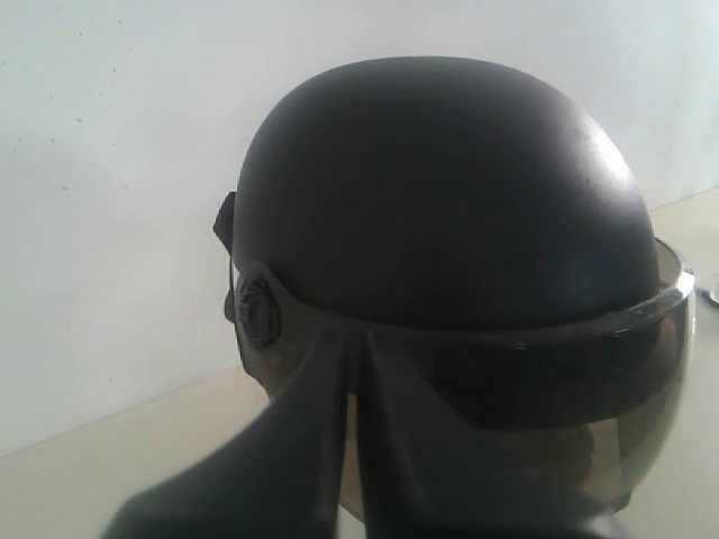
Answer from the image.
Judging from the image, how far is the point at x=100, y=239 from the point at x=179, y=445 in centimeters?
23.6 cm

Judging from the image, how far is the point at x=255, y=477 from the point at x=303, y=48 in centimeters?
66.2 cm

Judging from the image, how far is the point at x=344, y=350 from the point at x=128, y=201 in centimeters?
56.8 cm

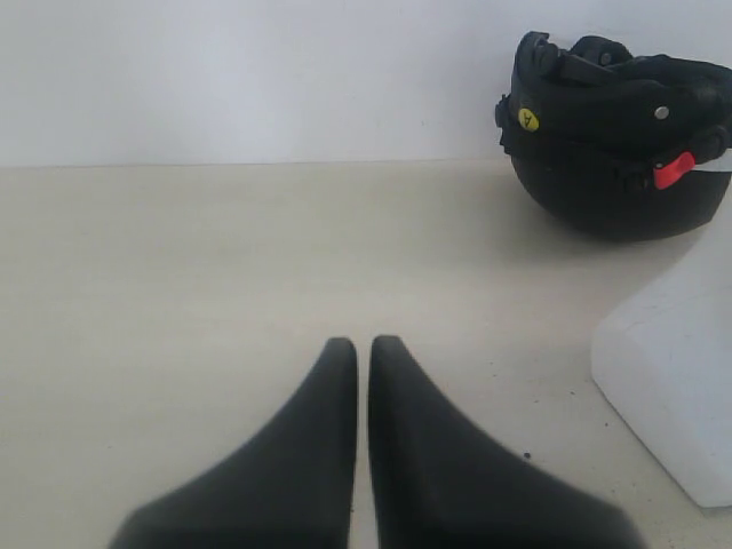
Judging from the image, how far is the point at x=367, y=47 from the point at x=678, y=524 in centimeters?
50.0 cm

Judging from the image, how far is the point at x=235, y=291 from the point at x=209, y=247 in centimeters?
7.4 cm

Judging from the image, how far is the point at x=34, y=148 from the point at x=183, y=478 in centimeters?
49.1 cm

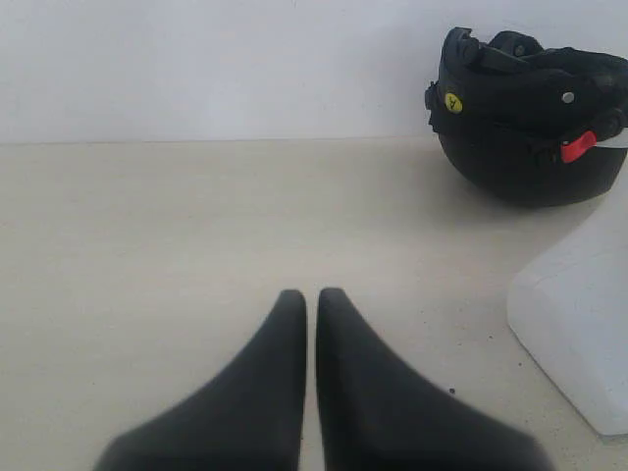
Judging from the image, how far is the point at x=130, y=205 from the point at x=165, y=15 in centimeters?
23.3 cm

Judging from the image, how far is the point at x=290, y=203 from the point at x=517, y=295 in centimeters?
24.8 cm

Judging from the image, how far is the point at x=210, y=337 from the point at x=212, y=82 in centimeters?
37.6 cm

